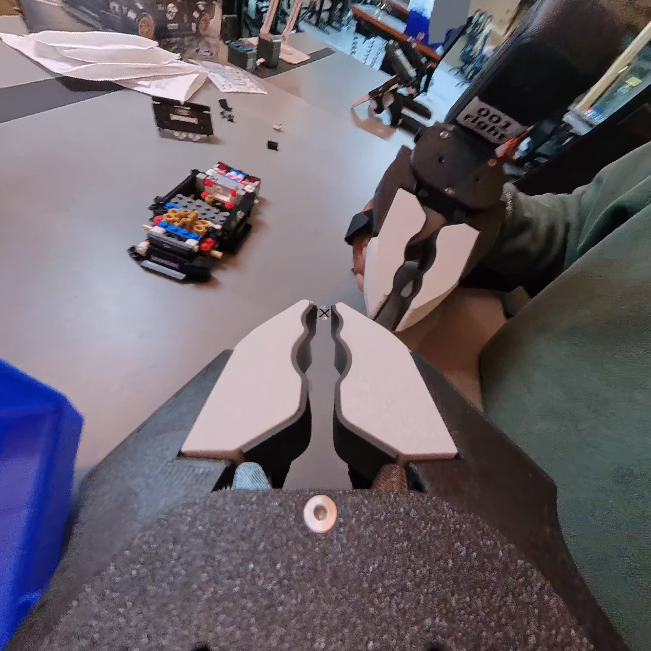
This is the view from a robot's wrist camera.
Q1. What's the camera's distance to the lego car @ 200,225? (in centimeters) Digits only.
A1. 22.3

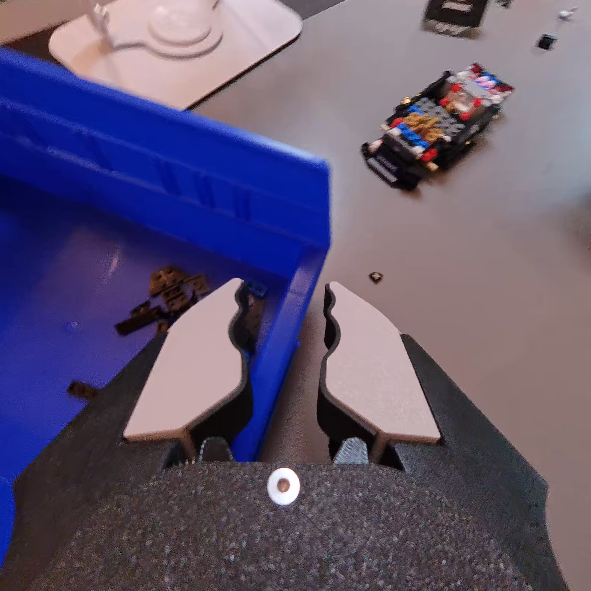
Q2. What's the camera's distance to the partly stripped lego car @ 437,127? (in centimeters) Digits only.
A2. 24.3

